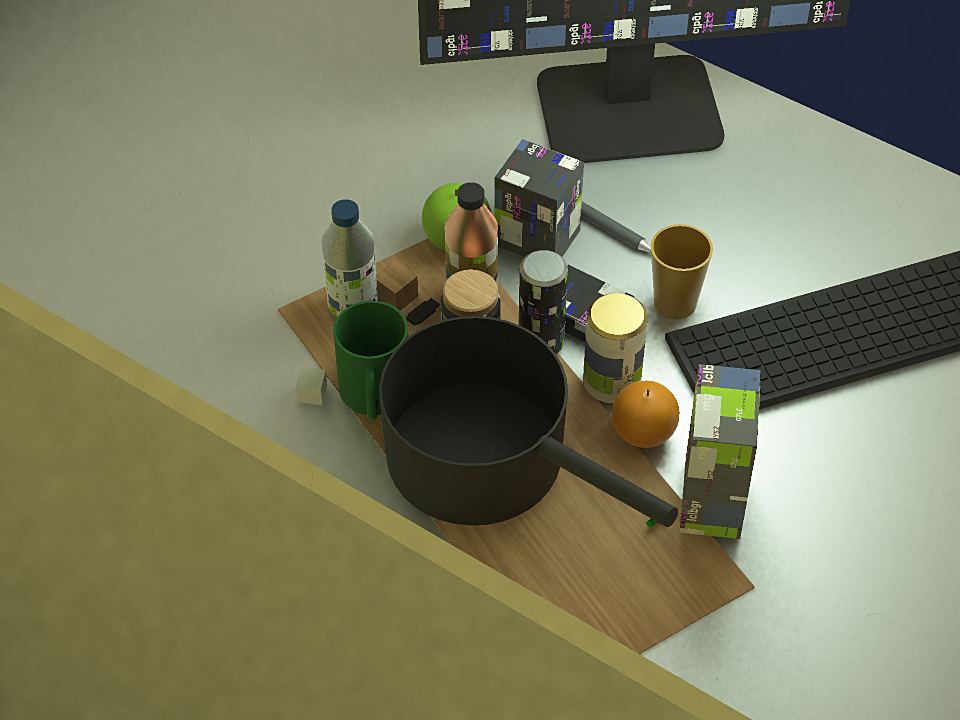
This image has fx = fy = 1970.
Q: What's the z-distance of point (611, 423) from the camera? Use a full sentence.
A: The estimated depth of point (611, 423) from the camera is 7.2 feet.
Q: Measure the straight-line distance from the cup at (679, 269) to the mug at (366, 338). Use a full sentence.
A: Measured in 3D, the distance from the cup at (679, 269) to the mug at (366, 338) is 1.2 feet.
Q: How long would a straight line from the keyboard at (833, 332) to the marker at (614, 228) be? Use a full sentence.
A: The marker at (614, 228) lies at a distance from the keyboard at (833, 332) of about 1.0 feet.
Q: Measure point (634, 426) to point (537, 178), straight line. Use a full sentence.
A: The vector from point (634, 426) to point (537, 178) has a length of 1.1 feet.
Q: does the marker at (614, 228) exceed 10 feet in distance from the camera
(Y/N)
A: N
